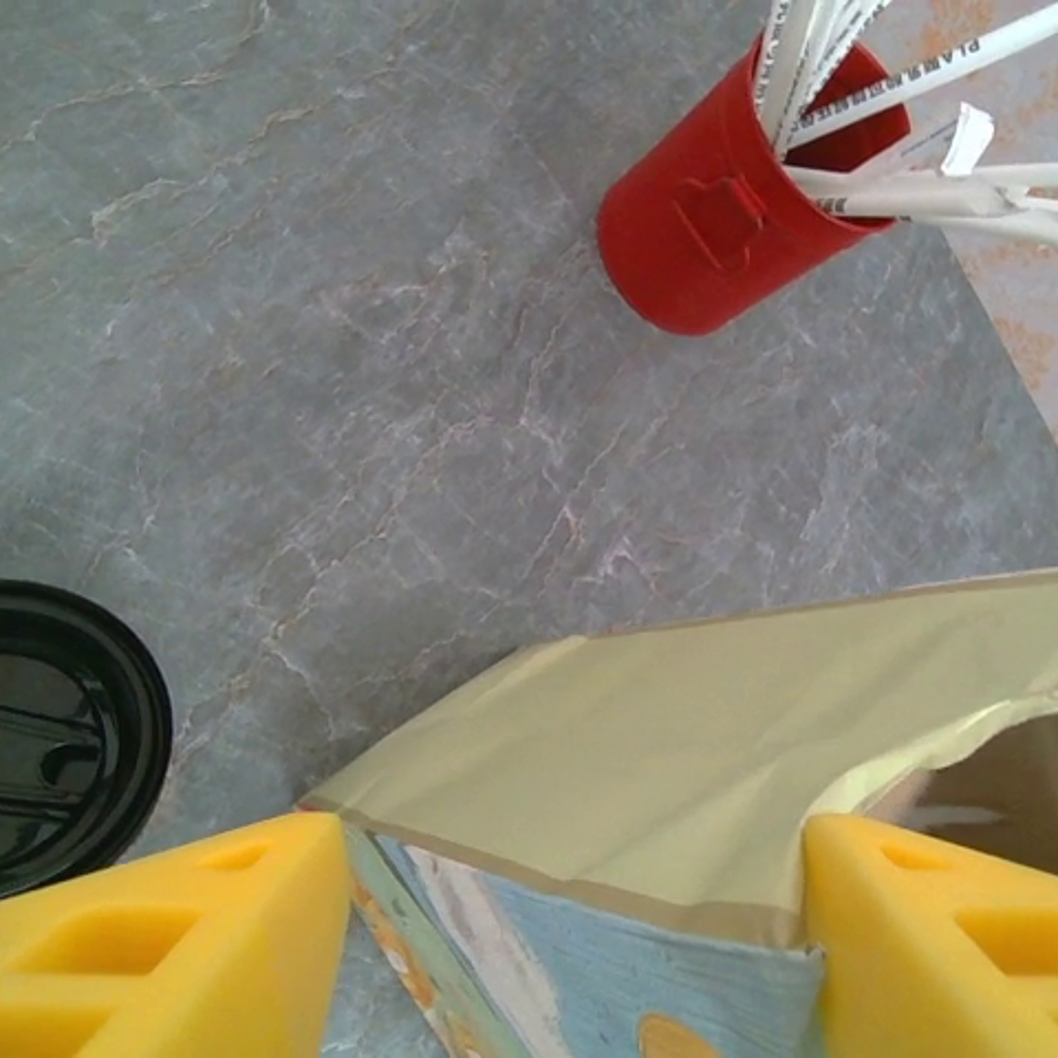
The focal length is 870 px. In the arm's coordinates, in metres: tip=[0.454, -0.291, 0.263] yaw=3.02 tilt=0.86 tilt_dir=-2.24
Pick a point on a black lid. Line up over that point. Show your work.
Black lid: at (18, 706)
Spot straight below the gripper: (216, 786)
Gap right in the image ≈ -0.061 m
Gap up in the image ≈ 0.025 m
Image right, in the arm's axes = (cos(yaw), sin(yaw)) = (cos(3.02), sin(3.02)) = (-0.993, 0.121)
Image up, in the arm's axes = (-sin(yaw), cos(yaw)) = (-0.121, -0.993)
Move = gap right × image right + gap up × image up = -0.061 × (-0.993, 0.121) + 0.025 × (-0.121, -0.993) = (0.058, -0.032) m
Goal = tip + move = (0.454, -0.291) + (0.058, -0.032) = (0.512, -0.323) m
Length of the move = √(0.058² + (-0.032)²) = 0.066 m
Lined up already (within 0.02 m)? 0.066 ≥ 0.02, so no
